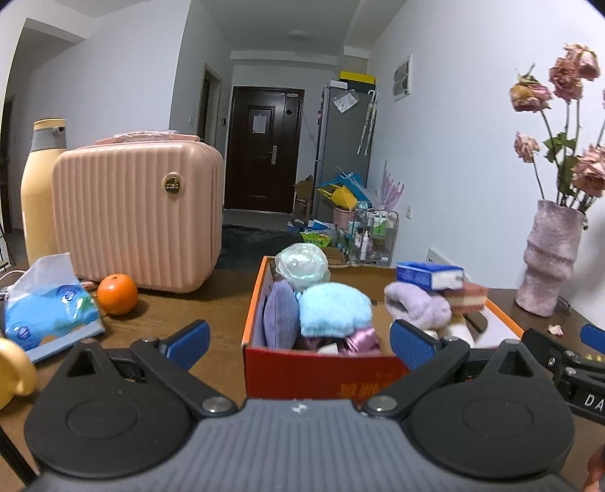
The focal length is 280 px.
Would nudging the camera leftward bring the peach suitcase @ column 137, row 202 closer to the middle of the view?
yes

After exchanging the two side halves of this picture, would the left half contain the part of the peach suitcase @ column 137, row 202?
no

